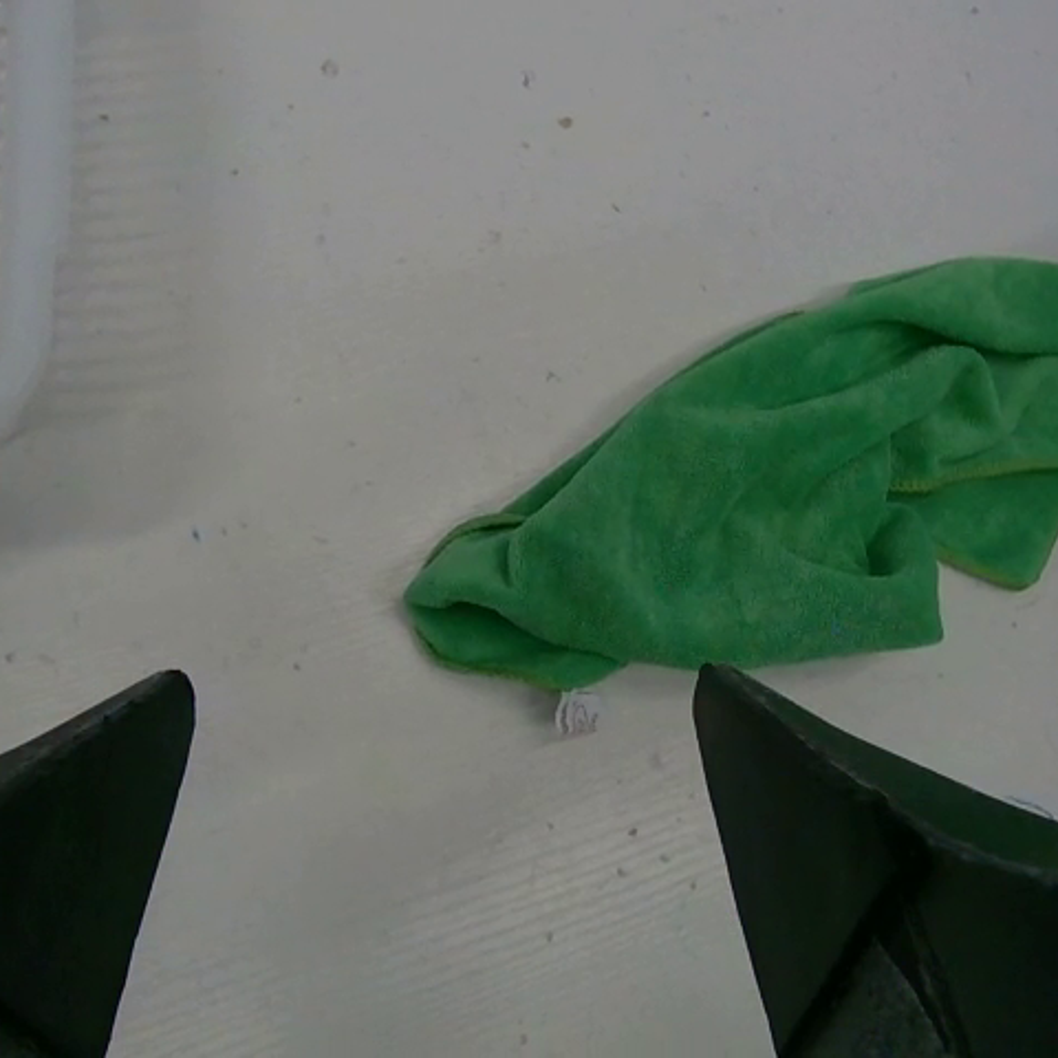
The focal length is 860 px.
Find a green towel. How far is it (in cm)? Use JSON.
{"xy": [765, 516], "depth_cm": 33.5}
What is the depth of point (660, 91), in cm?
40.6
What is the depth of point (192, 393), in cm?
33.7
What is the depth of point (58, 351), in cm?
33.1
